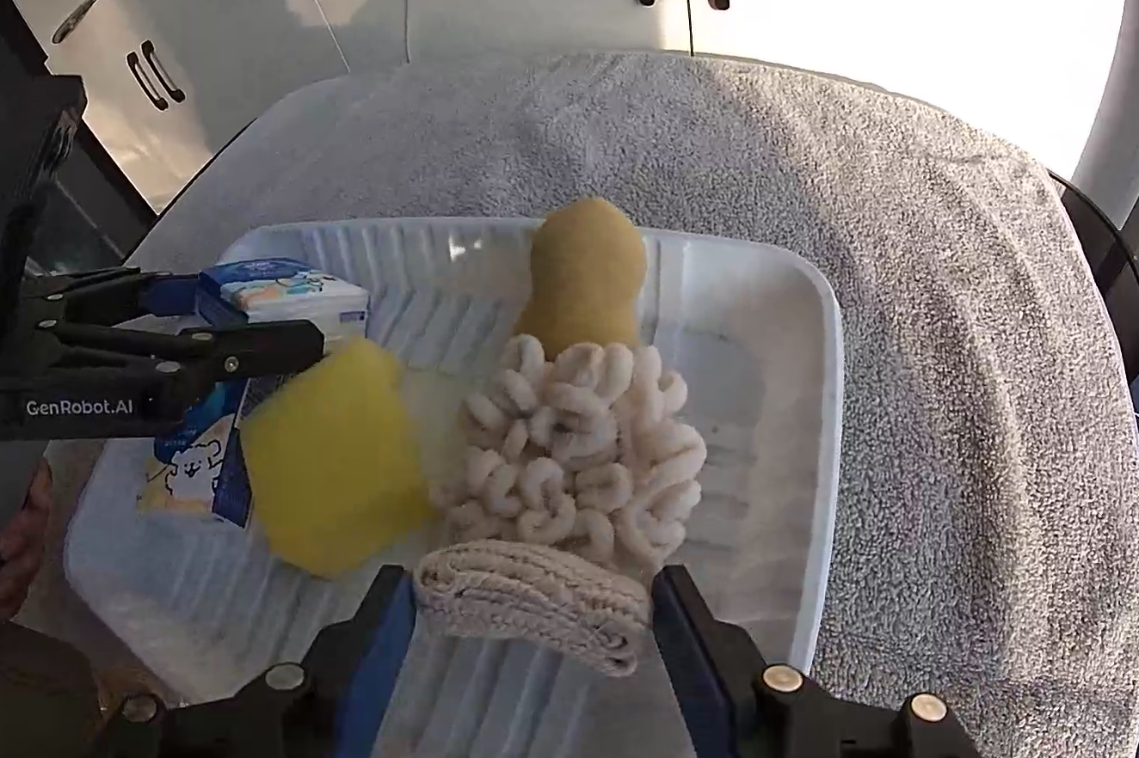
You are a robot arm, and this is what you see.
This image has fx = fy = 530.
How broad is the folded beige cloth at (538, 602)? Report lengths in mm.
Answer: about 22 mm
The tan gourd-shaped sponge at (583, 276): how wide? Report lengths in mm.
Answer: about 32 mm
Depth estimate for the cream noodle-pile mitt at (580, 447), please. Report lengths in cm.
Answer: about 13.1 cm
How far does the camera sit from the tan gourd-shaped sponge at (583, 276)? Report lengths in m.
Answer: about 0.135 m
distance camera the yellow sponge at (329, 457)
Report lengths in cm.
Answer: about 15.5 cm
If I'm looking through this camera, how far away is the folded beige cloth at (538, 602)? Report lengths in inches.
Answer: about 4.3 in
